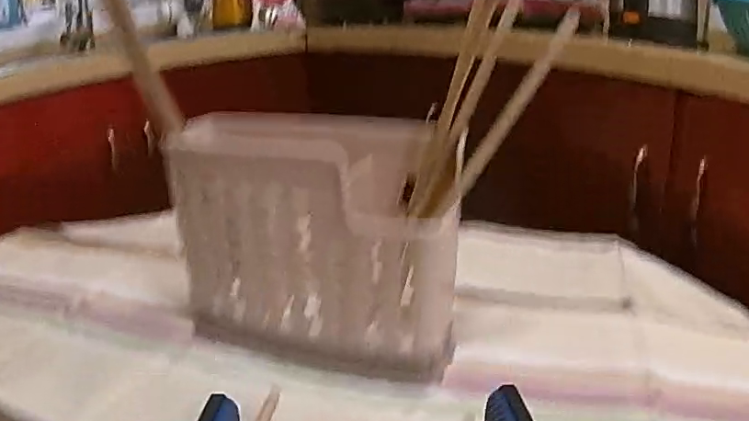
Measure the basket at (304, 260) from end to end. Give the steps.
Actual size: about 15.7 cm
Endpoints: (303, 359), (314, 115)
Size in pixels = sqrt((314 - 303)^2 + (359 - 115)^2) = 244 px
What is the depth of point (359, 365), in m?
0.34
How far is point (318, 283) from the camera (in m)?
0.33
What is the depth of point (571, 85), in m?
0.67
